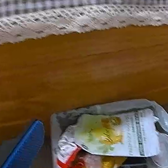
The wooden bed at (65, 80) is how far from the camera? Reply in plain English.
The distance from the camera to the wooden bed at (65, 80) is 35.0 cm.
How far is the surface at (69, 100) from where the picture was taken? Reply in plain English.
The estimated depth of the surface at (69, 100) from the camera is 40.7 cm.
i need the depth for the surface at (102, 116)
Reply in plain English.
The surface at (102, 116) has a depth from the camera of 43.3 cm.
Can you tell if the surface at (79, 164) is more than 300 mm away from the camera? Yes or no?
yes
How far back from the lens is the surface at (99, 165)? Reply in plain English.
The camera sees the surface at (99, 165) at a depth of 34.6 cm.
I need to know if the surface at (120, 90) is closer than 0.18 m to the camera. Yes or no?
no
